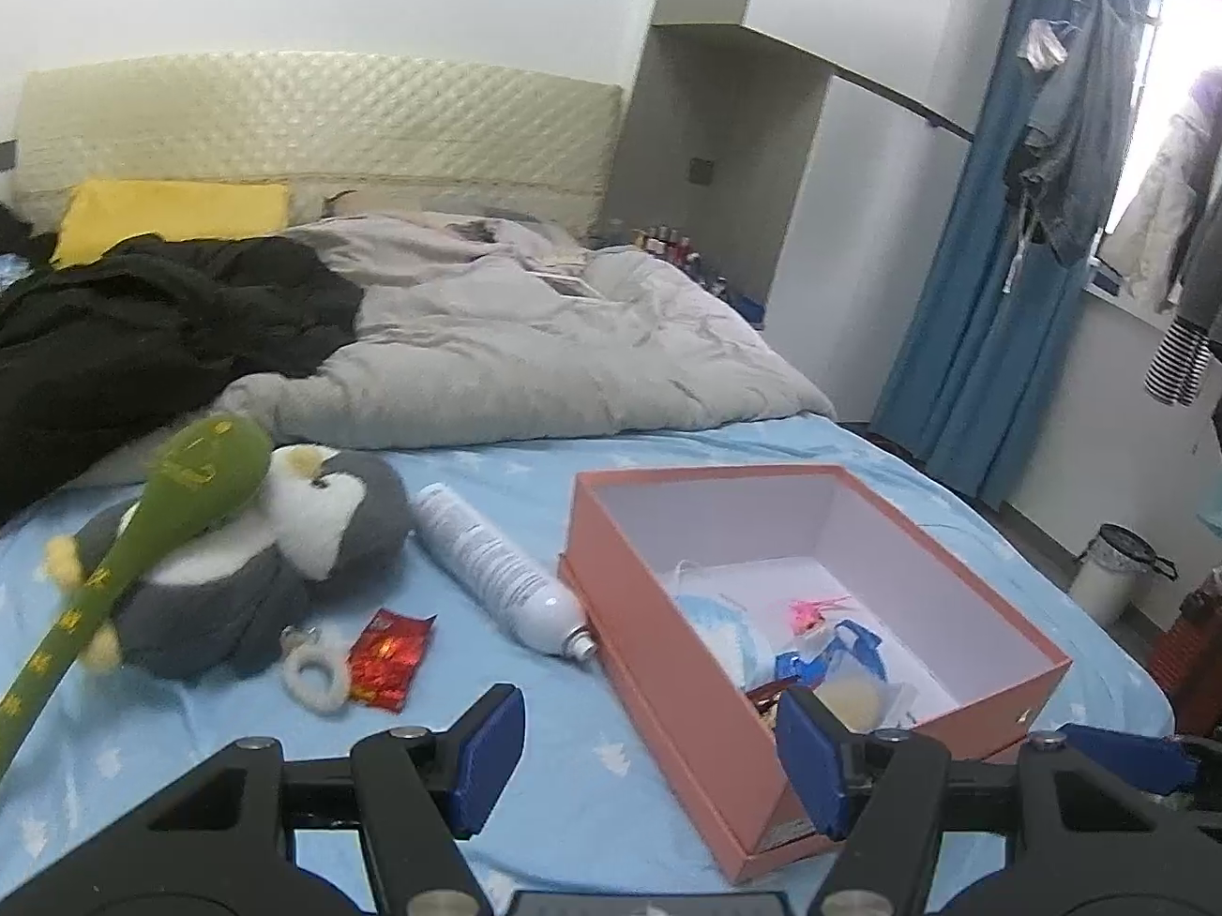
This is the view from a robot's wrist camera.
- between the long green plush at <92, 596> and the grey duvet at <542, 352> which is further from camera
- The grey duvet
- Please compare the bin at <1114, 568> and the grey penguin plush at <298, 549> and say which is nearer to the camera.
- The grey penguin plush
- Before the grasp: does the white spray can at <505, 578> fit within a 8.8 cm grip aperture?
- Yes
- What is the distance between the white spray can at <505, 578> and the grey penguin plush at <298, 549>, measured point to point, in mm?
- 170 mm
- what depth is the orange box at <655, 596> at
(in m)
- 0.480 m
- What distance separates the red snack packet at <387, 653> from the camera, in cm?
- 51.4 cm
